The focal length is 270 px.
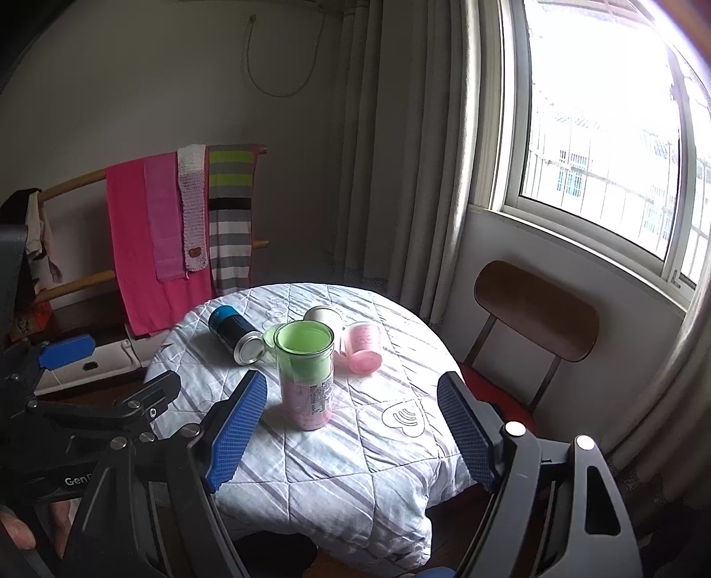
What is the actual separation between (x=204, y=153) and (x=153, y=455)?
122.1 centimetres

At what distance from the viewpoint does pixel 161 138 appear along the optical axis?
93.3 cm

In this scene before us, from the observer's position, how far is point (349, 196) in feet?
4.350

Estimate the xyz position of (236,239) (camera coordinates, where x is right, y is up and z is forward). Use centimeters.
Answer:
(-51.6, 29.2, 113.9)

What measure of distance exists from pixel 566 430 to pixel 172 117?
2124mm

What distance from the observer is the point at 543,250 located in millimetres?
696

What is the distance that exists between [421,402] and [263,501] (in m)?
0.261

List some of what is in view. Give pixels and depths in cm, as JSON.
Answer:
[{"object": "pink cup", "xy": [365, 347], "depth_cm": 41.4}]

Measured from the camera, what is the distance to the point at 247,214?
3.718 ft

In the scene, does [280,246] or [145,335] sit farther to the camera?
[280,246]

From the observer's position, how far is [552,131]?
653 millimetres

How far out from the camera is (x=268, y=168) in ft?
4.358

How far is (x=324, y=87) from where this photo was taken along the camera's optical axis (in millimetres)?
1252

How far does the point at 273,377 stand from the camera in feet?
1.337

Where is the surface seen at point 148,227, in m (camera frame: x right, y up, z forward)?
(-0.850, 0.323, 0.892)

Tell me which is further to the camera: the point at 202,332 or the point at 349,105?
the point at 349,105

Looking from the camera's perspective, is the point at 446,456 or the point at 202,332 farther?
the point at 202,332

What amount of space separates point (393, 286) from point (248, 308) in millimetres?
747
